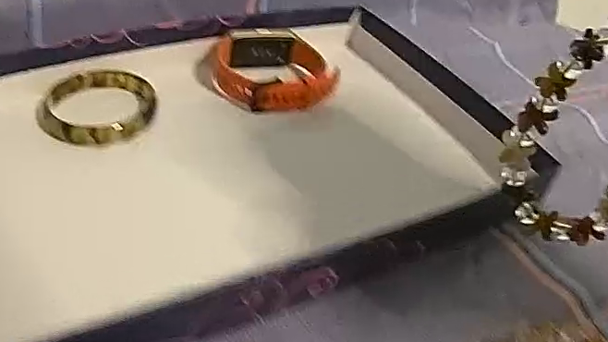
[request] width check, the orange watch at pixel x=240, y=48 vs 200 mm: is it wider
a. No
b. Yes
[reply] a. No
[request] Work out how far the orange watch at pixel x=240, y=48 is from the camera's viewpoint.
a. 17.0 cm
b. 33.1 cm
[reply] b. 33.1 cm
